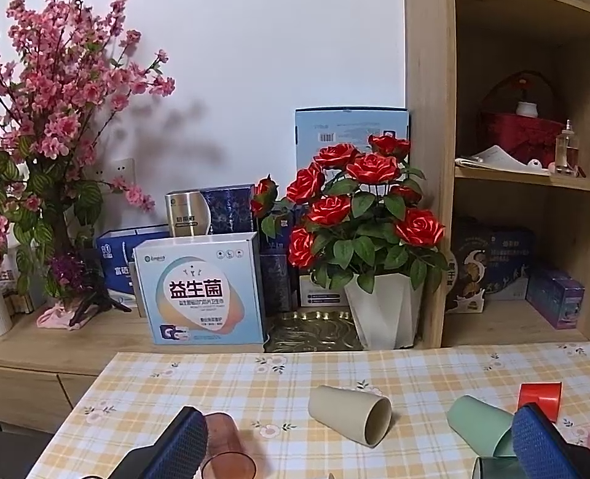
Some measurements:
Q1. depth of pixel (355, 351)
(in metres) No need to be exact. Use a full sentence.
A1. The depth of pixel (355, 351) is 0.70 metres.

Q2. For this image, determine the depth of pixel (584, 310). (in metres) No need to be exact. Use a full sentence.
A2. Along the camera's viewing axis, pixel (584, 310) is 0.70 metres out.

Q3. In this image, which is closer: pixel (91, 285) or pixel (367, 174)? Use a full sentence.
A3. Looking at pixel (91, 285) and pixel (367, 174), what sits nearer the lens is pixel (367, 174).

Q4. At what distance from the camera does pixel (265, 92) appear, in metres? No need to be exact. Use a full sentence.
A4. From where the picture was taken, pixel (265, 92) is about 0.95 metres away.

